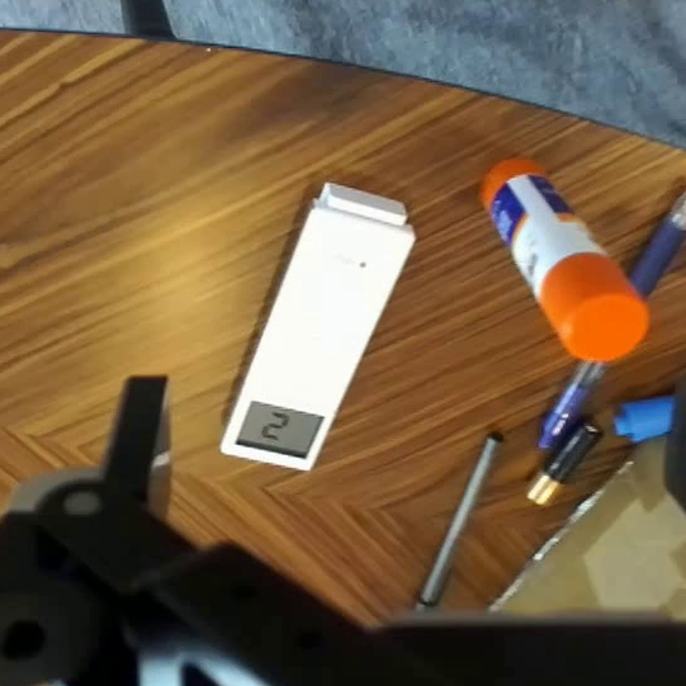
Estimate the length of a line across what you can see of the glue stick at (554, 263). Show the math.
Actual size ≈ 2.4 cm
Edge pixels: (527, 282), (591, 238)
Size in pixels = √((591 - 527)² + (282 - 238)²) = 78 px
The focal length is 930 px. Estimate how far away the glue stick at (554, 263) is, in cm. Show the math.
Depth = focal length × actual size / size in pixels = 930 × 2.4 / 78 = 28.6 cm
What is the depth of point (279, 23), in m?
0.813
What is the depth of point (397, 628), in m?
0.095
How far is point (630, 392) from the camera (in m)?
0.425
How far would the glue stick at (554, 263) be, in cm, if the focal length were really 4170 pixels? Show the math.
Depth = focal length × actual size / size in pixels = 4170 × 2.4 / 78 = 128.3 cm
